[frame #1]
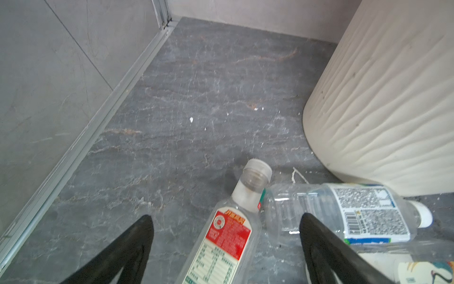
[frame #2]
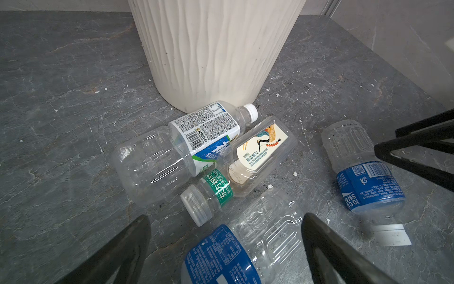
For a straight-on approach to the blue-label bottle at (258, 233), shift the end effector three centimetres to the right and six centimetres down.
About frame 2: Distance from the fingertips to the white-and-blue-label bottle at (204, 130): twelve centimetres.
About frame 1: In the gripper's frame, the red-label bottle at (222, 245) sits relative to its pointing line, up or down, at eight centimetres down.
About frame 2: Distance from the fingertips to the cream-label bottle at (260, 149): twelve centimetres.
